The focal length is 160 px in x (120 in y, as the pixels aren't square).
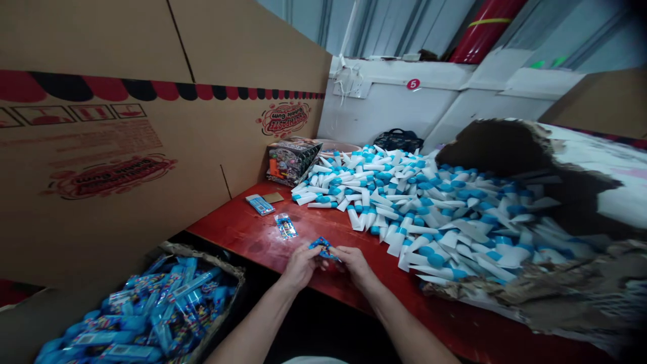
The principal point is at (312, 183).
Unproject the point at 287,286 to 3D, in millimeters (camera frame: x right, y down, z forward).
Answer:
(-45, 246, 286)

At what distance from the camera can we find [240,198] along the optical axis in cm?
56.8

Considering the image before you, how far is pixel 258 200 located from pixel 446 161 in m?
0.735

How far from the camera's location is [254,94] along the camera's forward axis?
43.5 cm

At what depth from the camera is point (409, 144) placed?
79.0 centimetres

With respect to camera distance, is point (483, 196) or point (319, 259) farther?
point (483, 196)

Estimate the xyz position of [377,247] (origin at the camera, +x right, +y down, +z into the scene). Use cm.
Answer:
(19.0, 24.9, 46.6)

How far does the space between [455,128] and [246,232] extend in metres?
1.012

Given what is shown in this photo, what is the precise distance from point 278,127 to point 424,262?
2.311 feet

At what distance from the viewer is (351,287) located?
354mm

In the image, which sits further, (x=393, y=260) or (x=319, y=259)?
(x=393, y=260)

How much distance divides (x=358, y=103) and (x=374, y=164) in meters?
0.489

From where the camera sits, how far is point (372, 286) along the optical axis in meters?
0.295

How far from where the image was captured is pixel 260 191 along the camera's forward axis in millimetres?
612

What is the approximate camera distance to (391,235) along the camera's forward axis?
477mm

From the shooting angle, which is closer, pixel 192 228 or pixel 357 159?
pixel 192 228

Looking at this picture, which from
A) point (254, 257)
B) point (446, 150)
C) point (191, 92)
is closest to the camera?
point (191, 92)

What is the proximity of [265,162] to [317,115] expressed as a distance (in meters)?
0.529

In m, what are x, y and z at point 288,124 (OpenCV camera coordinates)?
(-0.098, -0.328, 0.667)

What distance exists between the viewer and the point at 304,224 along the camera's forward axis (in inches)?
19.93

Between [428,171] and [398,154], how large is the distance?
14.1 centimetres

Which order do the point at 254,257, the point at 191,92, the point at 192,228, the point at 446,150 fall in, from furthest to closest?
the point at 446,150 > the point at 192,228 > the point at 254,257 > the point at 191,92

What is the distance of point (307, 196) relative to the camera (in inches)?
23.80
